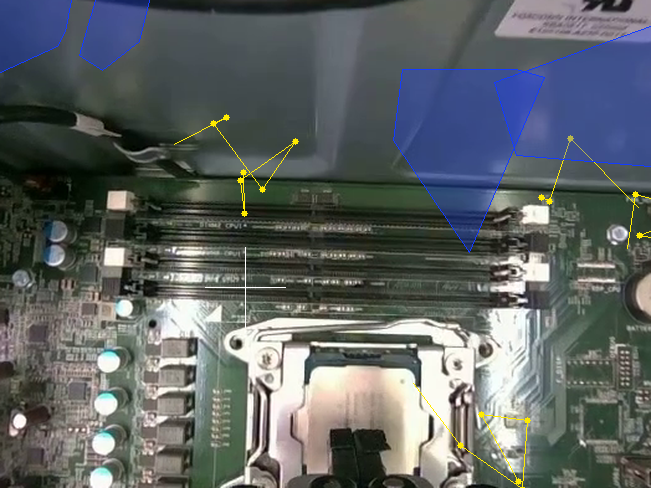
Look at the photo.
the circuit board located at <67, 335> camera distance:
183 millimeters.
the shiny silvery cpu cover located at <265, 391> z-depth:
177 millimeters.
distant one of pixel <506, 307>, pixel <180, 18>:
Pixel <506, 307>.
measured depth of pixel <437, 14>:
88 millimeters.
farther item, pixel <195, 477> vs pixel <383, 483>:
Pixel <195, 477>.
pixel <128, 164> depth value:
182 millimeters.
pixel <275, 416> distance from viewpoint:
176 millimeters.
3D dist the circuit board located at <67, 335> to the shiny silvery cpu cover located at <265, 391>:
78 millimeters.
